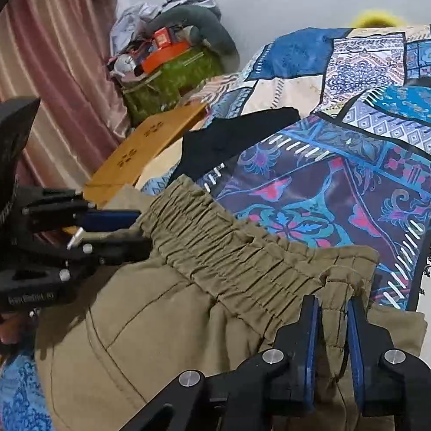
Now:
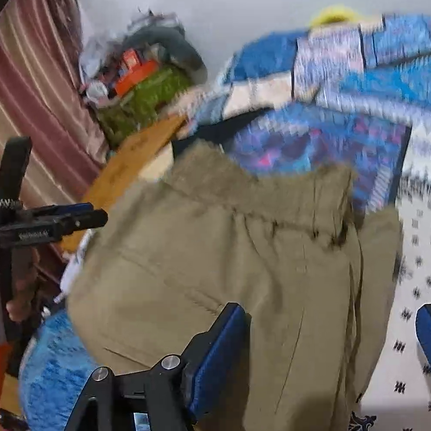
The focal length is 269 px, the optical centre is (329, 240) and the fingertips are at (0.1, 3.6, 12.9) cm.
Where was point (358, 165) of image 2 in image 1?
[384, 217]
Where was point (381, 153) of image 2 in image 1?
[415, 202]
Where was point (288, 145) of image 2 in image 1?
[301, 172]
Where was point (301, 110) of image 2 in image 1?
[323, 128]
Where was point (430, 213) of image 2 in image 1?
out of view
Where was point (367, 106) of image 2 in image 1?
[406, 133]
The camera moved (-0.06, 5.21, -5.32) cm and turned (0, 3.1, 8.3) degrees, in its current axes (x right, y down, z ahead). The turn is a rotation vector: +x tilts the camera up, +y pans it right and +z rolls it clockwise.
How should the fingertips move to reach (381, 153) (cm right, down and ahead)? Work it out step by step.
Match in image 1: (415, 202)
Lens distortion: small
Without the rotation = (415, 202) rotated by (0, -3.1, -8.3) degrees = (393, 192)
Disparity in y = 192 - 153 = 39 px
Pixels from centre = 192 - 240 = -48 px
Depth = (focal length * move down - pixels from centre * move ahead) / disparity = (269 * 5.21 - (-48) * (-5.32)) / 39 = (1401.49 - 255.36) / 39 = 1146.13 / 39 = 29.4 cm
Right of the camera: about 6.0 cm
Down from the camera: about -10.0 cm
From the fingertips = (right, down, depth) - fingertips = (6.0, -10.0, 29.4) - (0.1, 3.6, 12.9) = (5.9, -13.6, 16.5) cm
If I closed now, would that point be between the fingertips? no
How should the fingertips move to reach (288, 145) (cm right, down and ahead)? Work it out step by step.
Match in image 1: (301, 172)
Lens distortion: too large to triangulate
Depth by eye: about 28.9 cm
Right of the camera: about -4.7 cm
Down from the camera: about -10.8 cm
From the fingertips = (right, down, depth) - fingertips = (-4.7, -10.8, 28.9) - (0.1, 3.6, 12.9) = (-4.8, -14.4, 16.0) cm
If I closed now, would that point be between the fingertips? no
